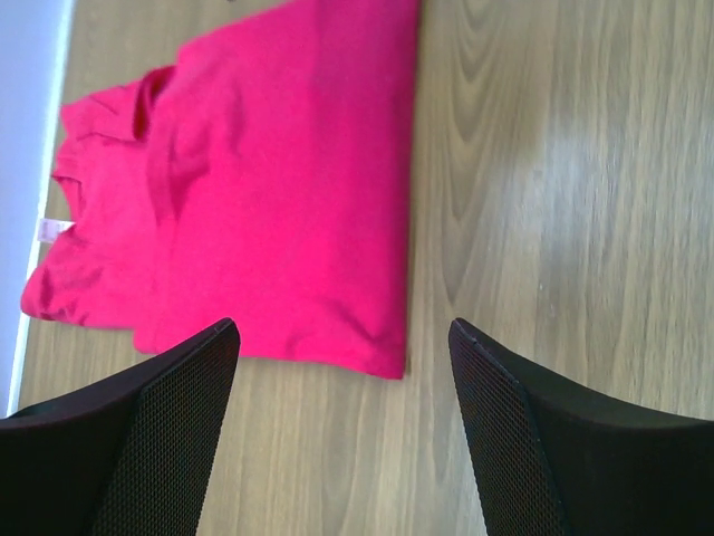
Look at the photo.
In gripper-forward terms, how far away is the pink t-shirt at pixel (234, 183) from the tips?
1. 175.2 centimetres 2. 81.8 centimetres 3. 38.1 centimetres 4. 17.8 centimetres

4.

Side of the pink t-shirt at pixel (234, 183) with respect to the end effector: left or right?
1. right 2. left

2.

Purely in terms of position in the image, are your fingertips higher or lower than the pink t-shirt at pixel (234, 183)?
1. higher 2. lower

2.

